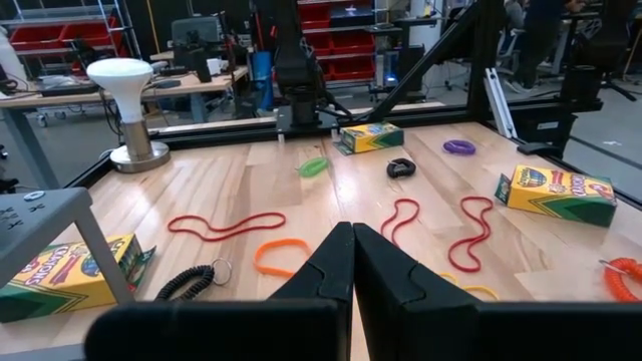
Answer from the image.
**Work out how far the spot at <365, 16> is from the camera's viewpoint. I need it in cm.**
374.4

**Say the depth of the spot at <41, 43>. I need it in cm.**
343.7

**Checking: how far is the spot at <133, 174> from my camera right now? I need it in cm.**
55.6

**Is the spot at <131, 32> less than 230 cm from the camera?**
no

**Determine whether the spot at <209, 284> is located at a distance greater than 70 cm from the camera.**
no

